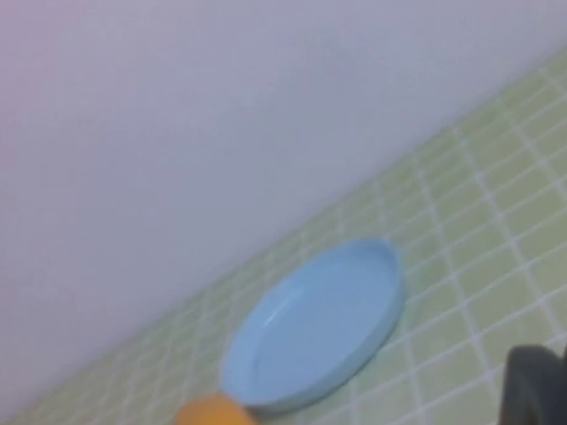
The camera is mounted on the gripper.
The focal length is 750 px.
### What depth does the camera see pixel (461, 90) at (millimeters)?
756 millimeters

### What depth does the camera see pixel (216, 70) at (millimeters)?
754 millimeters

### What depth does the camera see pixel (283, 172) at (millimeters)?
800 millimeters

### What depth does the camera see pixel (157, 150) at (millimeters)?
797 millimeters

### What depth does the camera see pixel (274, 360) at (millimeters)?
610 millimeters

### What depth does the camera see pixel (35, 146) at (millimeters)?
799 millimeters

